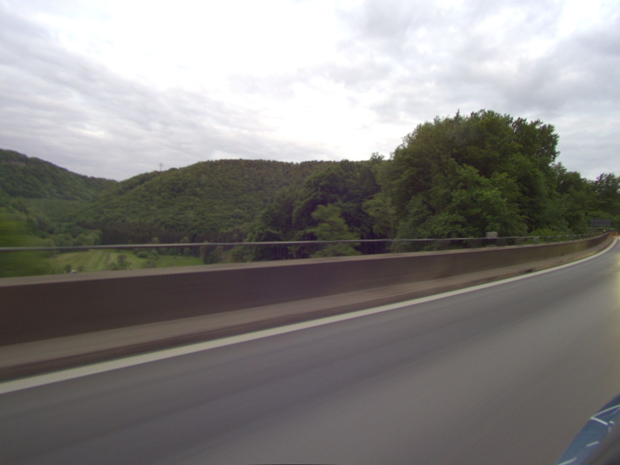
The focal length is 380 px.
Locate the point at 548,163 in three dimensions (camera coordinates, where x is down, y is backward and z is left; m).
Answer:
(-13.13, -77.81, -46.87)

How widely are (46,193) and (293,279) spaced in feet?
19.5

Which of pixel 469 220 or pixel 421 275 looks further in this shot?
pixel 469 220

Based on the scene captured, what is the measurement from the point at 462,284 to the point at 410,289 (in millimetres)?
2524

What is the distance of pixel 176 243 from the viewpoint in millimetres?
5953

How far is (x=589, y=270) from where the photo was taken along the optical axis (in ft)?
50.0

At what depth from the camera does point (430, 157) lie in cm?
6555

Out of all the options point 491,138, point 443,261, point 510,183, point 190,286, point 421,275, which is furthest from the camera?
point 491,138

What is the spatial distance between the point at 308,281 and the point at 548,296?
19.9ft

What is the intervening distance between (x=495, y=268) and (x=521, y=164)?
61164 millimetres

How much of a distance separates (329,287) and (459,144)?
6289 cm

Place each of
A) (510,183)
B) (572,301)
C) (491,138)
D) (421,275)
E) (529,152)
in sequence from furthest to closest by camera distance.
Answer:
1. (529,152)
2. (491,138)
3. (510,183)
4. (421,275)
5. (572,301)

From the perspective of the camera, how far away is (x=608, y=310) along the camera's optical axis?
7.70m

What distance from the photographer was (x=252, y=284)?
6710 mm

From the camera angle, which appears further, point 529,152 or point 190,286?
point 529,152

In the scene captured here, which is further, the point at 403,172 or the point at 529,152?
the point at 529,152

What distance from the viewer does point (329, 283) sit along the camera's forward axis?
803 cm

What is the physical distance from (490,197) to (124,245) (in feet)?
176

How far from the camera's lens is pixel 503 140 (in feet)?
202

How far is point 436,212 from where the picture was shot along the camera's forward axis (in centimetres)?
6644

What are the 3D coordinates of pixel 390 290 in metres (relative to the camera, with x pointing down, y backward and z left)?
(1.29, -8.97, -1.85)

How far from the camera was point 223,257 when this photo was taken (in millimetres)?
6490

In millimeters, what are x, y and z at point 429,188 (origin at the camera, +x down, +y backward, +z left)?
(-7223, -66475, -20245)
